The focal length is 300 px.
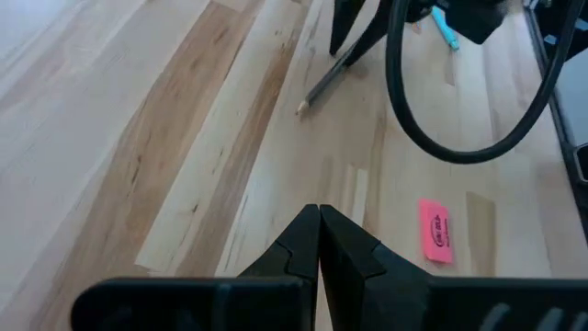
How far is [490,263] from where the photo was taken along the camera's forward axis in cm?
23.1

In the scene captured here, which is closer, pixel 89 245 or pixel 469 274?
pixel 89 245

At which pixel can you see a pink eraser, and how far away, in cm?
(435, 231), 22.6 cm

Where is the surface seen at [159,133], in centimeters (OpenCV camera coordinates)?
(-9.0, -2.3, 19.6)

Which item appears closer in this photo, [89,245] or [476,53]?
[89,245]

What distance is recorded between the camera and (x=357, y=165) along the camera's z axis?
0.234 meters

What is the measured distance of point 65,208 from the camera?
0.528ft

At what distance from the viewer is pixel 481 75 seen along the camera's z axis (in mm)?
345

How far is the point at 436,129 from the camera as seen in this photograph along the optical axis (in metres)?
0.281

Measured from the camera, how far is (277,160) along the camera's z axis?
0.215 meters

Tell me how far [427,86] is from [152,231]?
0.283 meters

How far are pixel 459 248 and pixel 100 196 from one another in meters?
0.250

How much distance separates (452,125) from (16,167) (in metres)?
0.336

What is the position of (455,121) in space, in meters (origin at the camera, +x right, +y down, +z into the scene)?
(0.158, -0.046, 0.294)

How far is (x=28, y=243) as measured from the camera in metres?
0.149

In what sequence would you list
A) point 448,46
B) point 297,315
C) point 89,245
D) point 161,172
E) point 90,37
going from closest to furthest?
point 297,315 → point 89,245 → point 161,172 → point 90,37 → point 448,46

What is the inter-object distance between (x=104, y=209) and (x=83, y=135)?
0.165ft

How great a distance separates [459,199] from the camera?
0.251 metres
